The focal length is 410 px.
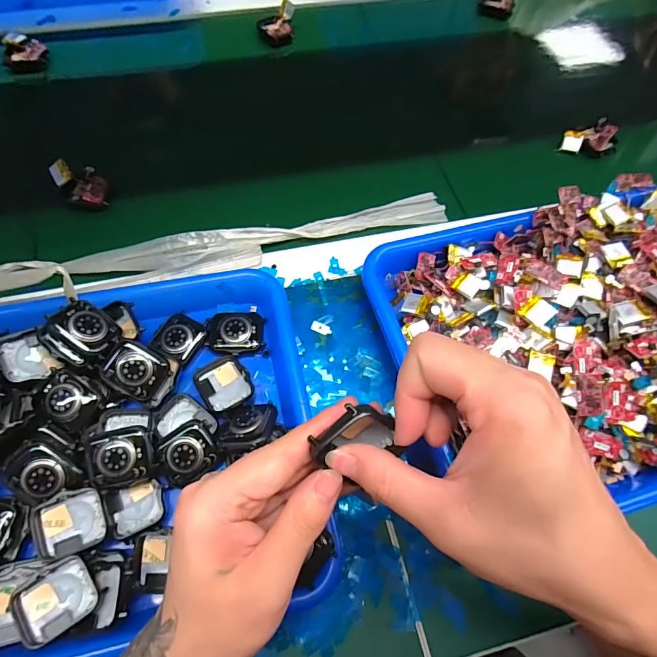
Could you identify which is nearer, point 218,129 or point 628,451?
point 628,451

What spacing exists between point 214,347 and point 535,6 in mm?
1217

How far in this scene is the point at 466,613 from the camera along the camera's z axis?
26.3 centimetres

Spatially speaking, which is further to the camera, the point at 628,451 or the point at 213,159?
the point at 213,159

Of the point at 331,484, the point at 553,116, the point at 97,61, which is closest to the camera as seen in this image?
the point at 331,484

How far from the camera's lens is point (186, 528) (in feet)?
0.544

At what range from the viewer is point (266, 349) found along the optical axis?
33.1cm

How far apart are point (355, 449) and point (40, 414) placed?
0.236 meters

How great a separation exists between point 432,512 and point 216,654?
109 mm

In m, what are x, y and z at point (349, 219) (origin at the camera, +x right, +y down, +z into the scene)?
(0.020, -0.105, 0.408)

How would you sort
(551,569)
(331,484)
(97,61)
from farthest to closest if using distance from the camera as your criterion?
1. (97,61)
2. (331,484)
3. (551,569)

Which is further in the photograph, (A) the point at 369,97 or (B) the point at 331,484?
(A) the point at 369,97

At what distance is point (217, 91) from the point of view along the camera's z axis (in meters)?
0.993

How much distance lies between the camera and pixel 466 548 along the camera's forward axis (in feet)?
0.498

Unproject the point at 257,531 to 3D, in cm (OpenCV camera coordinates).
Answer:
(-3.3, 9.4, 18.0)

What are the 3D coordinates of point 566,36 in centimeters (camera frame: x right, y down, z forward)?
(58.4, -71.3, 108.2)

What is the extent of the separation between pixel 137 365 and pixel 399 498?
0.219m

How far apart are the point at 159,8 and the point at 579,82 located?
104.1 cm

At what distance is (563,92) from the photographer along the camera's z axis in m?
1.148

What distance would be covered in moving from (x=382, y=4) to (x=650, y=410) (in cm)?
61.8

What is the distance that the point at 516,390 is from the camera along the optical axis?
14.9cm

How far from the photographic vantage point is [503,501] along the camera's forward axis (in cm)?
14.7

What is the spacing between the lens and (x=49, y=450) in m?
0.259
